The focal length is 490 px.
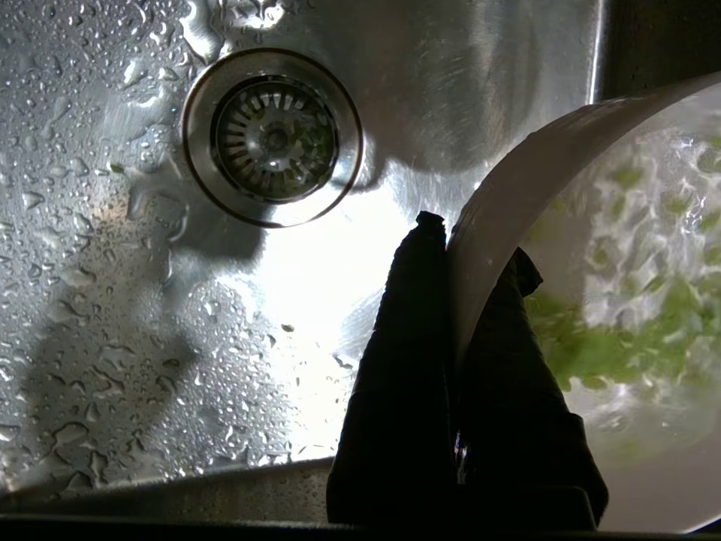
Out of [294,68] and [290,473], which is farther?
[290,473]

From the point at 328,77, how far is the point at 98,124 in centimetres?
14.9

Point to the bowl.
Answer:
[706,466]

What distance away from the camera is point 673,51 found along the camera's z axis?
269 mm

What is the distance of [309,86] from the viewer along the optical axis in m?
0.337

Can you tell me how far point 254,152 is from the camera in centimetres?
34.7

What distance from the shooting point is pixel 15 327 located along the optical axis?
355 millimetres

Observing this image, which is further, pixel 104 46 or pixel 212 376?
pixel 212 376

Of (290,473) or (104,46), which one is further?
(290,473)

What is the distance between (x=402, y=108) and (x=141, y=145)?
0.177 meters

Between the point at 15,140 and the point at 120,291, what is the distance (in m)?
0.112

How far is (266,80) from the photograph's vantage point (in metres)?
0.330

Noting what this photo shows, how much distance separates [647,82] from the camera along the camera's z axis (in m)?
0.293

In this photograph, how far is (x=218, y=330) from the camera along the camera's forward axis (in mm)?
388

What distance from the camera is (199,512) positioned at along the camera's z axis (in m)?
0.415

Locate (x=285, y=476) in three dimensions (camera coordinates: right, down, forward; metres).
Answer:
(-0.065, 0.181, 0.434)

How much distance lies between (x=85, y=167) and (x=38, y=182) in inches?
1.16

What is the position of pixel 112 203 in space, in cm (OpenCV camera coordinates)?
(-16.5, -4.5, 34.1)
